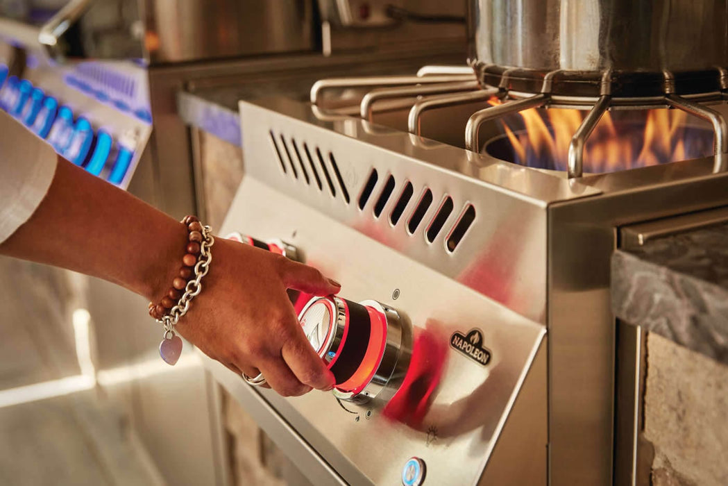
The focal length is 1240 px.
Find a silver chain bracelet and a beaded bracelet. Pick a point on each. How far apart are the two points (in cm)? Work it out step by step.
Silver chain bracelet: pixel (184, 302), depth ≈ 61.9 cm
Beaded bracelet: pixel (183, 287), depth ≈ 61.7 cm
Difference in the image plane ≈ 0.7 cm
Depth difference = 61.9 - 61.7 = 0.2 cm
Straight-line distance = sqrt(difference in the image plane^2 + depth difference^2) = sqrt(0.7^2 + 0.2^2) = 0.7 cm
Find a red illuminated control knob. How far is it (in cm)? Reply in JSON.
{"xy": [354, 343], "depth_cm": 62.0}
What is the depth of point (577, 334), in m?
0.563
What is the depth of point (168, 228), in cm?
62.7
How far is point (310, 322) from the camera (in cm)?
63.9
